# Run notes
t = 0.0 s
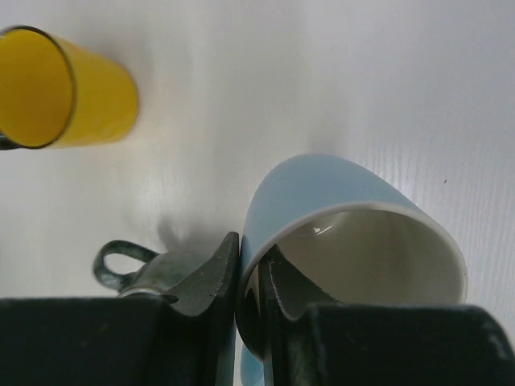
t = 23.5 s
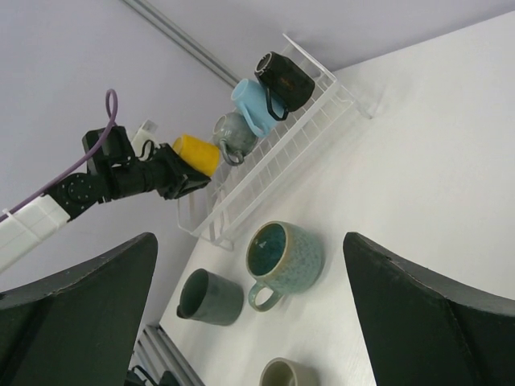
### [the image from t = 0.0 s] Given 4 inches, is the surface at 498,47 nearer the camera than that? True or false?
false

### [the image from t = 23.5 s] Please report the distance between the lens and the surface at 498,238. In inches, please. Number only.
13.0

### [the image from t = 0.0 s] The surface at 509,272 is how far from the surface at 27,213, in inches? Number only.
18.8

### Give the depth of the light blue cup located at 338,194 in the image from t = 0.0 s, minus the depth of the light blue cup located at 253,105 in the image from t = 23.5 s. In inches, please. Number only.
-22.3

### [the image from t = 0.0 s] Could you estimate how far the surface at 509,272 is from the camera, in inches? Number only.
10.0

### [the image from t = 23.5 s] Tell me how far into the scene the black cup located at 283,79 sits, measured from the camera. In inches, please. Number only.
24.8

